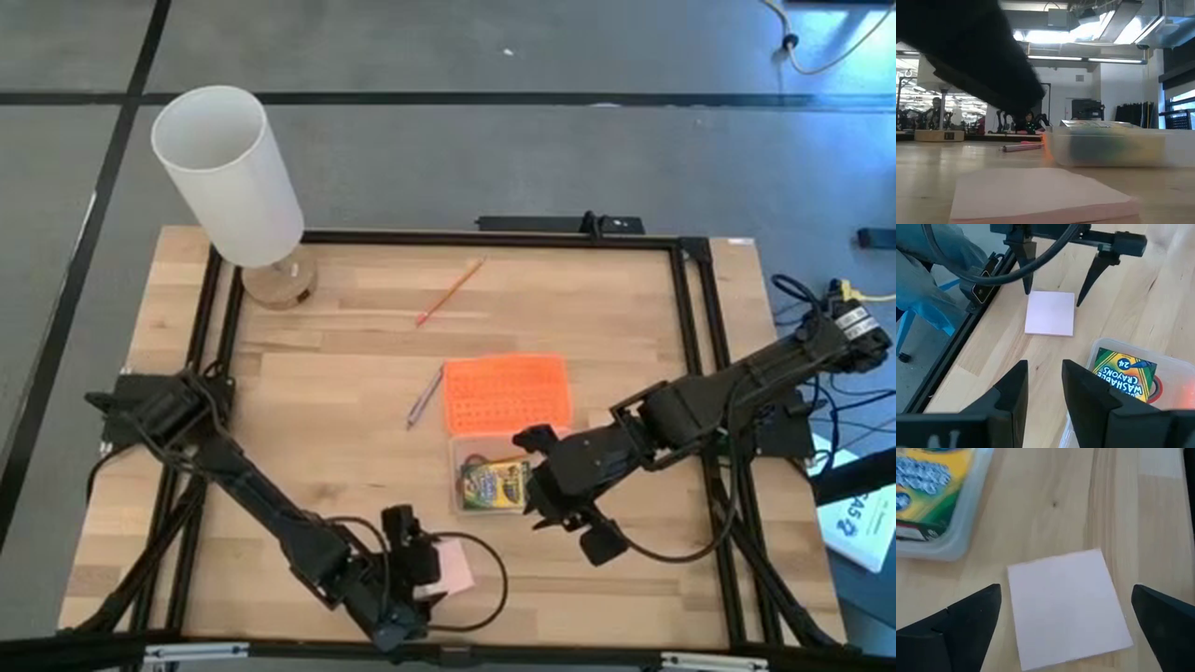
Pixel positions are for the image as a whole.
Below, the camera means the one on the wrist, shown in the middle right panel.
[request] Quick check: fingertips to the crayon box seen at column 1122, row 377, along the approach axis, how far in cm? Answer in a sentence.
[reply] For the fingertips to be even with the crayon box seen at column 1122, row 377, the arm must advance 11.6 cm.
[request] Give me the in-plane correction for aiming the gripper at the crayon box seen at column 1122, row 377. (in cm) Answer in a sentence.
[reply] Aligning the claw with the crayon box seen at column 1122, row 377 in the tool frame takes 10.3 cm right and 7.8 cm down.
